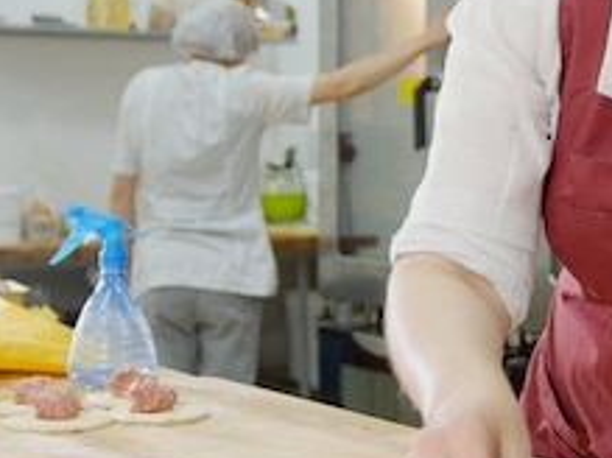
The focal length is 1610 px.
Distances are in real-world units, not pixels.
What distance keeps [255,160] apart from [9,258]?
3.07ft

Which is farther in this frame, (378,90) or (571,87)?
(378,90)

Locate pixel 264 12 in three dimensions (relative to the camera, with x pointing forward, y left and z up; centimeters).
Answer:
(648, 17, 87)

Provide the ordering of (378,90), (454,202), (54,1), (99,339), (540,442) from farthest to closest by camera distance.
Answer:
(54,1)
(378,90)
(99,339)
(540,442)
(454,202)

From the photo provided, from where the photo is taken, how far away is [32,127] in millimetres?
6406

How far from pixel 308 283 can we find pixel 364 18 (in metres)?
2.13

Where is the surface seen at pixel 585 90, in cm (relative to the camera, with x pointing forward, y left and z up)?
(154, -27, 13)

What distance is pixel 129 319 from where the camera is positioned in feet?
7.50

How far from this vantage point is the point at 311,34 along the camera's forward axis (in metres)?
7.02

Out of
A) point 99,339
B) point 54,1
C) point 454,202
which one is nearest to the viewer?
point 454,202

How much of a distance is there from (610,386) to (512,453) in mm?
416

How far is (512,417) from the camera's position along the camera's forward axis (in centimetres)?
127

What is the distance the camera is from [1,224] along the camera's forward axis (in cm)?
582

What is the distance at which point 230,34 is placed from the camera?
5.10 m

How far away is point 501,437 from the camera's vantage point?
4.08 ft

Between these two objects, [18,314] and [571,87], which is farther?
[18,314]

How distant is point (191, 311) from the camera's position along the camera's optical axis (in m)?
5.22

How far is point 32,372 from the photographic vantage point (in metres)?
2.38

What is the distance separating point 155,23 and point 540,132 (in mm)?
4903

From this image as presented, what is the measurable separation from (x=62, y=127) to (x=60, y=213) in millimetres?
530

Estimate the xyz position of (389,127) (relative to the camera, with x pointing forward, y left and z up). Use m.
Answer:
(4.55, -0.24, 0.29)

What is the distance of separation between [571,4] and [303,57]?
5.52 m

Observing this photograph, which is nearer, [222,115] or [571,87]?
[571,87]
